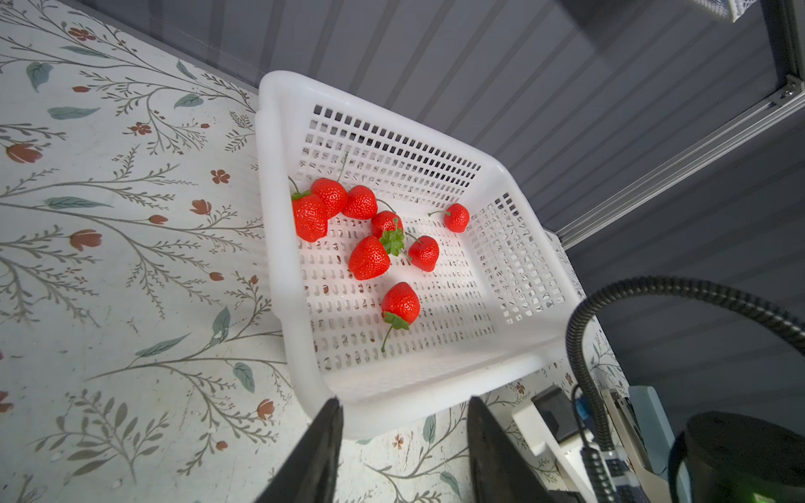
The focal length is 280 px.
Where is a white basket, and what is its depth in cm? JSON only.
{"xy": [499, 299], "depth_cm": 40.3}
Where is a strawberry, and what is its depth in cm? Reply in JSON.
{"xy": [401, 301], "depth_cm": 27.1}
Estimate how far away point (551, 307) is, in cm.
35.5
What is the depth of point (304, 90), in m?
0.237
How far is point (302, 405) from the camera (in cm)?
13.0
